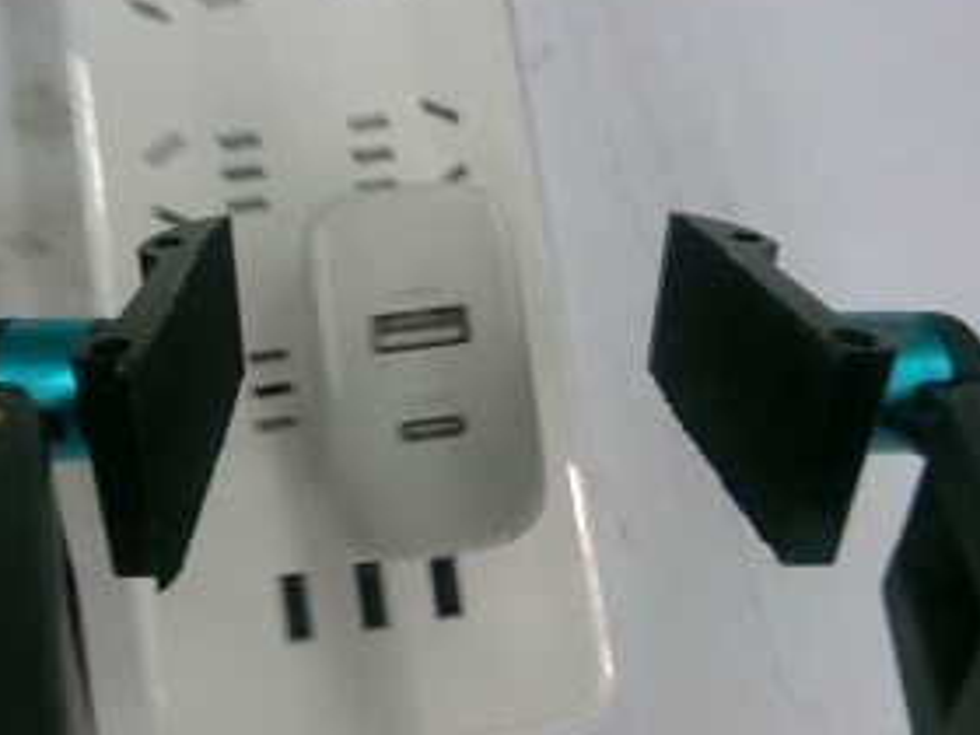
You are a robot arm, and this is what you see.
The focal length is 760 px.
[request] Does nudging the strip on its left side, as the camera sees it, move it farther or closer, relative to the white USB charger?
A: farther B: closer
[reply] B
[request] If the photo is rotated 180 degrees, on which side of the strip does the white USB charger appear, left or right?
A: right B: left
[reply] B
